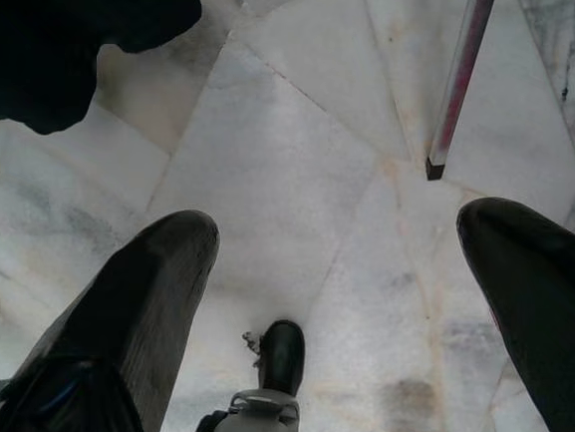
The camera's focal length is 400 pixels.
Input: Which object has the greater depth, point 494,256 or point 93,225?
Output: point 93,225
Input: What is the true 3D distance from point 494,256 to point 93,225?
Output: about 0.710 m
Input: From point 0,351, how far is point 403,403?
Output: about 0.684 m
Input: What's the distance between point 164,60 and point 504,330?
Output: about 0.719 m
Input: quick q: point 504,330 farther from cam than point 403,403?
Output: no
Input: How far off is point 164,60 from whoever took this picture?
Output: about 0.691 m
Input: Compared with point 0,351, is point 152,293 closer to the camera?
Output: yes
